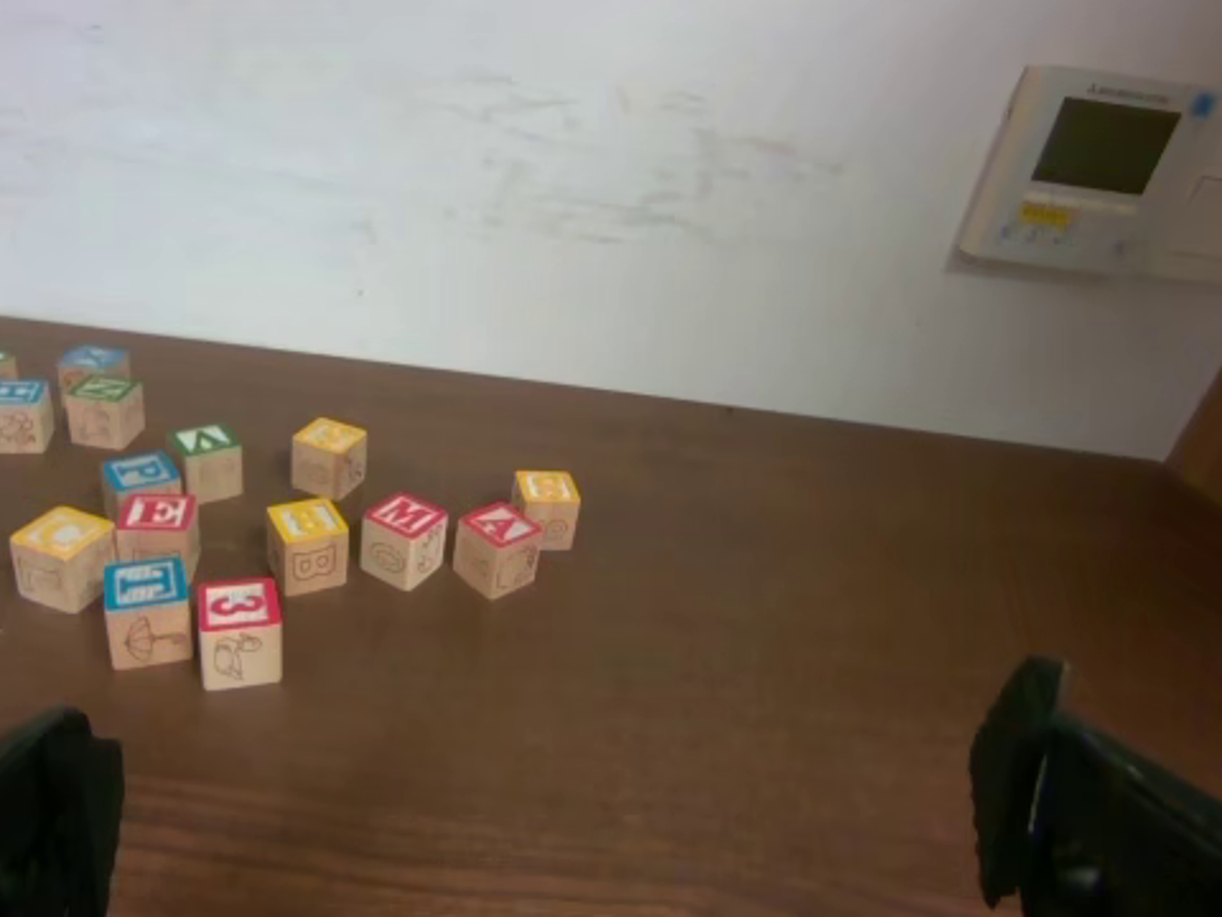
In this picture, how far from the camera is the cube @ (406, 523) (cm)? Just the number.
39.2
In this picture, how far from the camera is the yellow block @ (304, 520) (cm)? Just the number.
38.2
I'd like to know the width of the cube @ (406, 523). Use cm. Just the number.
3.9
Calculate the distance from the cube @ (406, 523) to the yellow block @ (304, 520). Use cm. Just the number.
4.7
